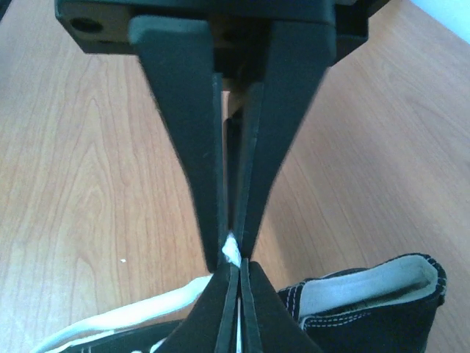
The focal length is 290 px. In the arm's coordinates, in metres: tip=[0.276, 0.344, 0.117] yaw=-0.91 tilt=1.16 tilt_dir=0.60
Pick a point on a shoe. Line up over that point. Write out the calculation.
Shoe: pixel (377, 309)
Going straight down, the gripper lands at: (238, 278)
Offset right in the image ≈ 0.081 m
Offset up in the image ≈ 0.009 m (as if seen from straight overhead; perspective puts the point's pixel below the landing spot)
Image right, in the arm's axes = (cos(yaw), sin(yaw)) = (cos(-0.91), sin(-0.91)) = (0.614, -0.790)
Image up, in the arm's axes = (-sin(yaw), cos(yaw)) = (0.790, 0.614)
Move = offset right × image right + offset up × image up = 0.081 × (0.614, -0.790) + 0.009 × (0.790, 0.614) = (0.057, -0.058) m
Target = tip + move = (0.276, 0.344) + (0.057, -0.058) = (0.333, 0.286) m
Length of the move = √(0.057² + (-0.058)²) = 0.081 m
Lined up before the move (within 0.02 m)? 0.081 ≥ 0.02, so no
